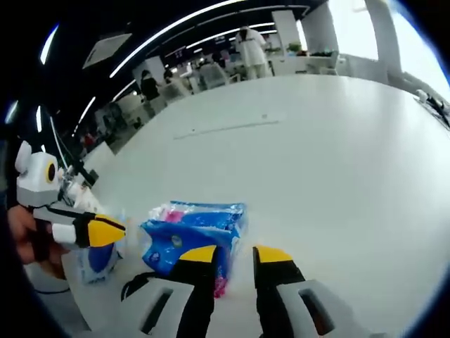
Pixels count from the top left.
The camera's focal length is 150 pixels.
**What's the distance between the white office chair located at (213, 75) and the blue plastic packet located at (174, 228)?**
Approximately 107.4 inches

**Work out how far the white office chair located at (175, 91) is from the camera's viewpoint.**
Approximately 88.7 inches

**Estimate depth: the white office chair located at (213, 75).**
Approximately 85.8 inches

